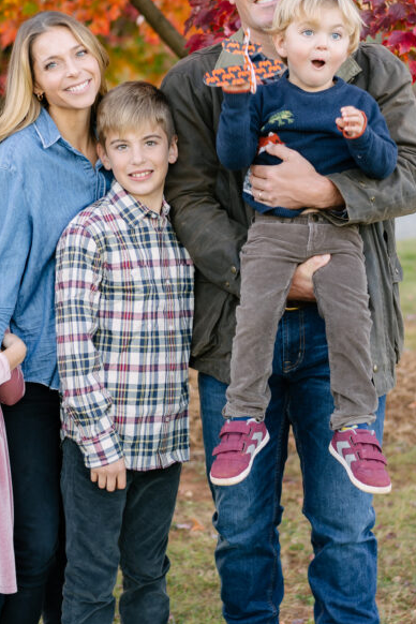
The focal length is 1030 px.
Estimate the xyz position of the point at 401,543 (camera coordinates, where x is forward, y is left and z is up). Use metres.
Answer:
(4.98, -0.92, -1.10)

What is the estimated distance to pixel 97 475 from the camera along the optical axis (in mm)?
2936

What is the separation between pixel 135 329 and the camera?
9.88 feet

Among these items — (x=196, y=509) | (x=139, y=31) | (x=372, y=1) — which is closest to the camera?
(x=372, y=1)

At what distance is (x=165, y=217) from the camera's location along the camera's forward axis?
123 inches

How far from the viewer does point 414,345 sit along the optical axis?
8975 mm

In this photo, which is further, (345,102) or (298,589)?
(298,589)

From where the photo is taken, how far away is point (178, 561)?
489 centimetres

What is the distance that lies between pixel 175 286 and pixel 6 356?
0.54m

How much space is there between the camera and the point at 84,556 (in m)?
3.02

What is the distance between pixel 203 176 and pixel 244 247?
310mm

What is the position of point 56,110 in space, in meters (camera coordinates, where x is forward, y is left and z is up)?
(3.14, 0.46, 0.61)

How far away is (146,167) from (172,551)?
2.54 m

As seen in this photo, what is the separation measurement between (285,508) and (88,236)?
2920 mm

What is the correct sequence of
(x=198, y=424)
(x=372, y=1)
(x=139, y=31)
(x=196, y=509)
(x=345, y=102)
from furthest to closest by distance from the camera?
(x=139, y=31)
(x=198, y=424)
(x=196, y=509)
(x=372, y=1)
(x=345, y=102)

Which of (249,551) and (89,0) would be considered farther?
(89,0)

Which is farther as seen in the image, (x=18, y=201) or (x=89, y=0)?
(x=89, y=0)

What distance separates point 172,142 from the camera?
312cm

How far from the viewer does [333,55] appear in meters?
2.88

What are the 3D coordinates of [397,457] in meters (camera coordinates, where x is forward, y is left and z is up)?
(6.23, -1.13, -0.87)

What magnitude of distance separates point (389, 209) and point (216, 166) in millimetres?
568

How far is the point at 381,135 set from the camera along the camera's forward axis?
2.96m

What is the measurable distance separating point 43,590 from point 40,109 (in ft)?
4.87
